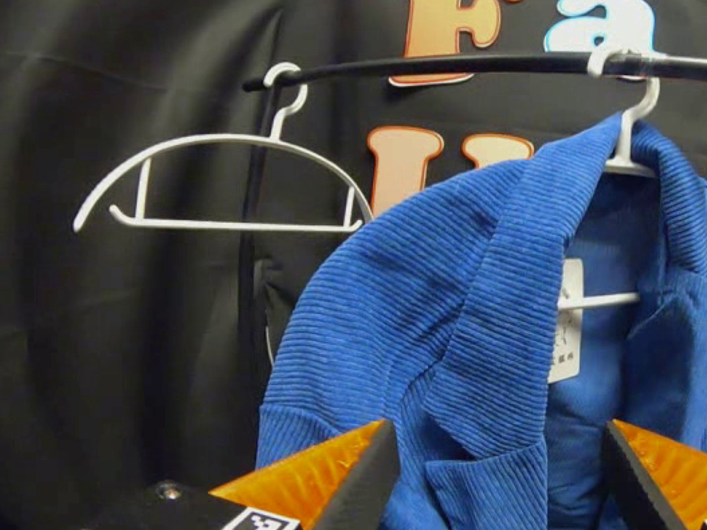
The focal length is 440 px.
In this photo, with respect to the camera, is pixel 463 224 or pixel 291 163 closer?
pixel 463 224

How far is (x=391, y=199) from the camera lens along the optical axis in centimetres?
85.2

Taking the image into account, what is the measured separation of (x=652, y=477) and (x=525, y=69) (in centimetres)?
29.0

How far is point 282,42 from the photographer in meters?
0.914

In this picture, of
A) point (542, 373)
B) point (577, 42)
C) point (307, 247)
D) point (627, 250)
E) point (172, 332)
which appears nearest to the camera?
point (542, 373)

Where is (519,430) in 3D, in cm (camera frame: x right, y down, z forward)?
(7.6, 9.7, 19.1)

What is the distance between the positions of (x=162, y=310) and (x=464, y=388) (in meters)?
0.707

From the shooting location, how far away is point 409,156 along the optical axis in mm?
817

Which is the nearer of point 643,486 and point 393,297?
point 643,486

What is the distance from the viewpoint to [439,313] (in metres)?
0.221

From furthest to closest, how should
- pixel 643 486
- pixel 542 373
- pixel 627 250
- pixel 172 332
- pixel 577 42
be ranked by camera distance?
pixel 172 332 → pixel 577 42 → pixel 627 250 → pixel 542 373 → pixel 643 486

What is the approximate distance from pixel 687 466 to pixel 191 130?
87.1 centimetres

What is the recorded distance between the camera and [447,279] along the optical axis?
218 millimetres

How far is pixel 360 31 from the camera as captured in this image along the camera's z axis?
835 millimetres

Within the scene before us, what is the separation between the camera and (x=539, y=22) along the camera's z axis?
25.65 inches

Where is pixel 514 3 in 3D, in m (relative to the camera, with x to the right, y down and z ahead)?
(0.282, -0.603, 0.672)

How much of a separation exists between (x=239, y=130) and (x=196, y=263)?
326 mm

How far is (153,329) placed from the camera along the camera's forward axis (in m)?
0.749

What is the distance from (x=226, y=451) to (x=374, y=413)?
2.849 ft

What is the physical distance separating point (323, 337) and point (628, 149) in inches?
8.68

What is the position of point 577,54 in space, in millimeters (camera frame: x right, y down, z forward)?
(140, -162, 225)

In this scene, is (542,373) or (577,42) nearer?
(542,373)

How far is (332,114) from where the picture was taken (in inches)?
34.91
